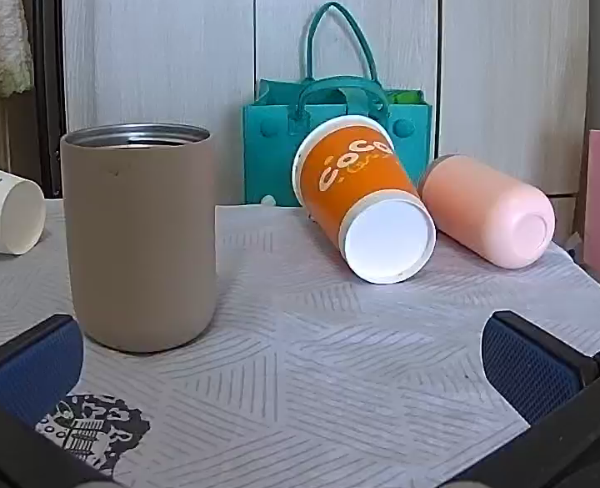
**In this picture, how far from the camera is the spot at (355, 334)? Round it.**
13 inches

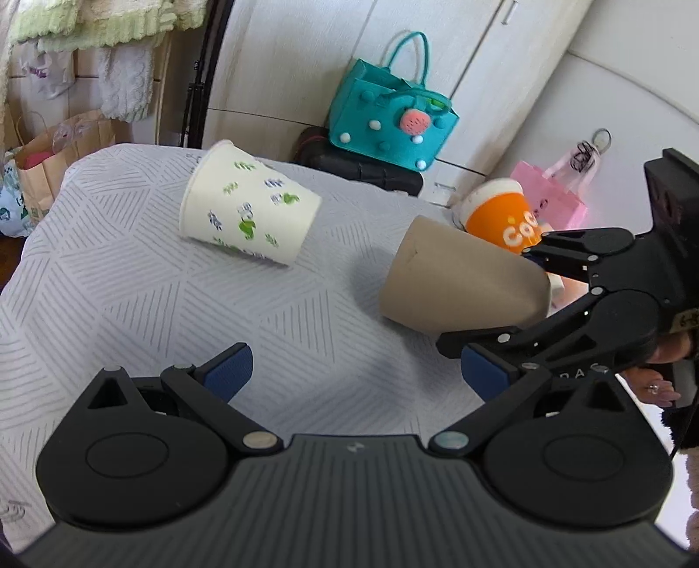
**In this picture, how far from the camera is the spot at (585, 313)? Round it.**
5 inches

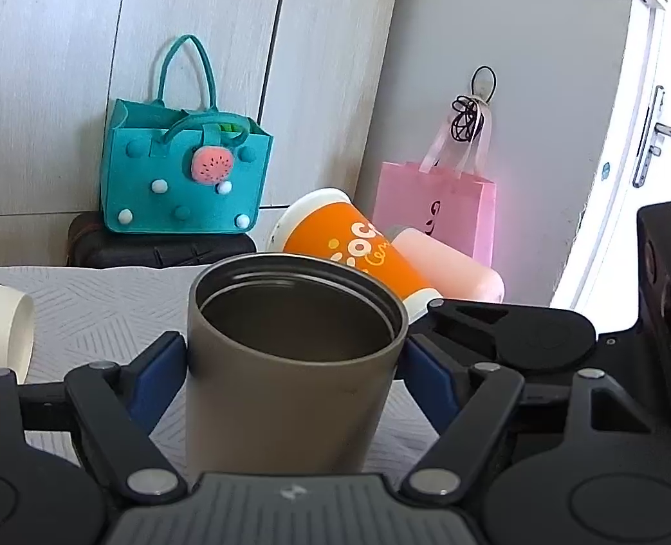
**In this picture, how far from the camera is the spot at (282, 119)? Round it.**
42 inches

